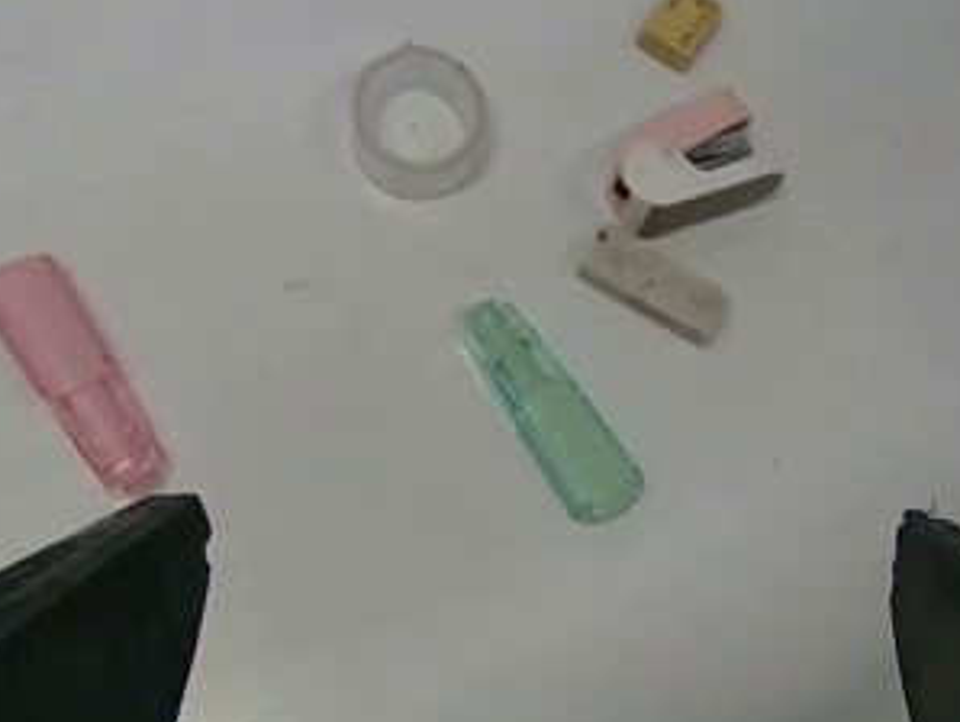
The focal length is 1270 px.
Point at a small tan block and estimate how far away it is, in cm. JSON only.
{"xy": [681, 27], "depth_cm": 49.4}
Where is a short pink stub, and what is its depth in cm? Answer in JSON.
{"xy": [30, 301], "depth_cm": 39.6}
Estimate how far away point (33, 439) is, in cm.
39.3
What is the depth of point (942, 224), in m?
0.504
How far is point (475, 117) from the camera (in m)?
0.450
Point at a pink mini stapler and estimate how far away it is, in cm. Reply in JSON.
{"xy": [691, 169], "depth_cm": 45.4}
